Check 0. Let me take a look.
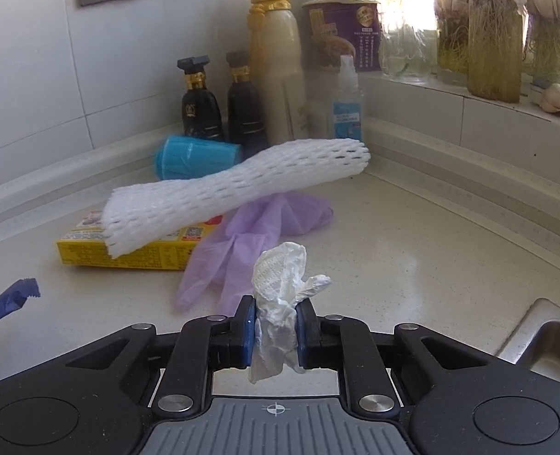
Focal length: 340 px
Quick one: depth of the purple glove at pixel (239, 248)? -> 244 millimeters
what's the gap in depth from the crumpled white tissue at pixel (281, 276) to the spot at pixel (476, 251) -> 135 millimeters
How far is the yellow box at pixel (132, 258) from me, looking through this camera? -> 260 millimeters
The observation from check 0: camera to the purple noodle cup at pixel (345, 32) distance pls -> 390 millimeters
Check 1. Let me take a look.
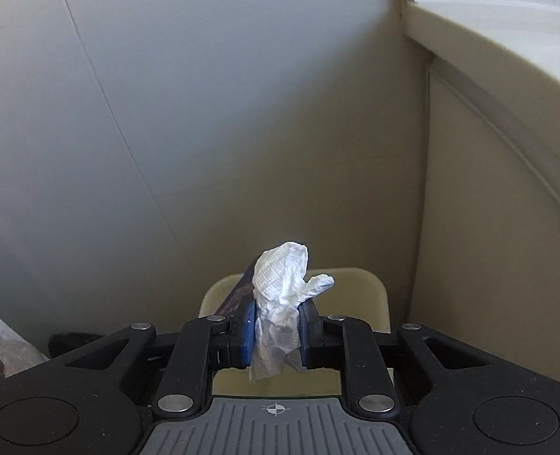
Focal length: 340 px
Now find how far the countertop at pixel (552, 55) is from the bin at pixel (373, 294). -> 290 millimeters
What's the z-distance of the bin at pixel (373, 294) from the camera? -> 359 millimeters
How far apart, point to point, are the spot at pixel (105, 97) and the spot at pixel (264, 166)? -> 194 millimeters
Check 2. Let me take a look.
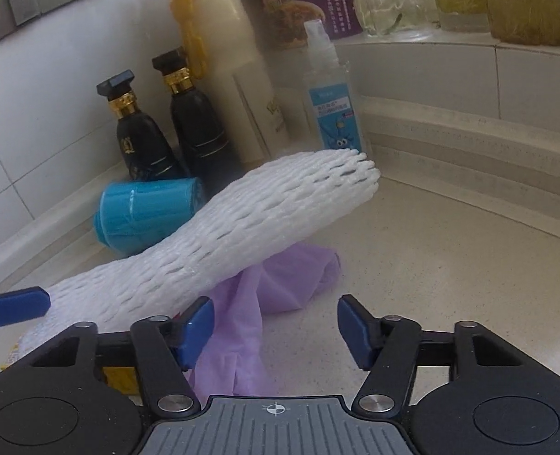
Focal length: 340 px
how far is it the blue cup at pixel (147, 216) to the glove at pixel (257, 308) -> 138 millimeters
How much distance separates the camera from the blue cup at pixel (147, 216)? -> 257 millimeters
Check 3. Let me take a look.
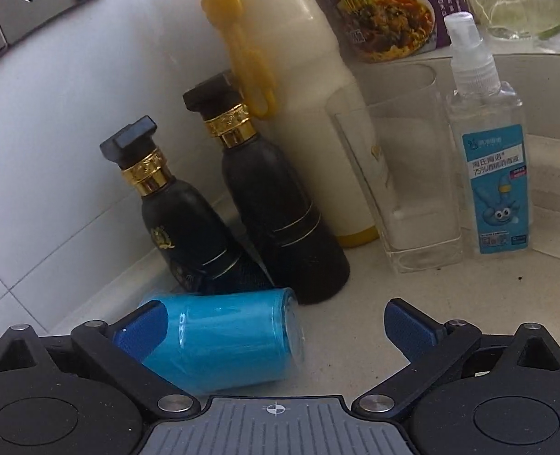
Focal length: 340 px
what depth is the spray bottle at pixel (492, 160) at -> 139 millimeters
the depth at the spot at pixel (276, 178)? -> 184 millimeters
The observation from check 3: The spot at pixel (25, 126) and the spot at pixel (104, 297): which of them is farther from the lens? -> the spot at pixel (104, 297)
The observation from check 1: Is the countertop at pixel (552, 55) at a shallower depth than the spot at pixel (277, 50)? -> yes
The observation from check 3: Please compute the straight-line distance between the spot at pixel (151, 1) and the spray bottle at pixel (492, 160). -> 237 millimeters
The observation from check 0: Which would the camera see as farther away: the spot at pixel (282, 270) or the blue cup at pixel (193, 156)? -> the blue cup at pixel (193, 156)
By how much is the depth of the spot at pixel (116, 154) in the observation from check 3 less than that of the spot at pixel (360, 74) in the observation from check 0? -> 239 millimeters
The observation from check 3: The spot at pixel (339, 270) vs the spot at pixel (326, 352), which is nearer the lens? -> the spot at pixel (326, 352)
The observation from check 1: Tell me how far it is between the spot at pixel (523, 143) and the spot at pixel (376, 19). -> 187 millimeters
